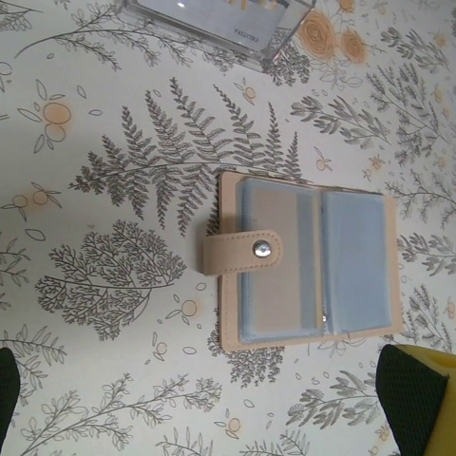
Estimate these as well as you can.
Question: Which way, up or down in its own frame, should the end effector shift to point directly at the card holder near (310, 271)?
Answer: down

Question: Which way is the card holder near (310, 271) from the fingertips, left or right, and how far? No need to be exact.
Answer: 3 in to the right

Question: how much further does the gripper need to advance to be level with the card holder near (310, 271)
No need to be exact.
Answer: 5 in

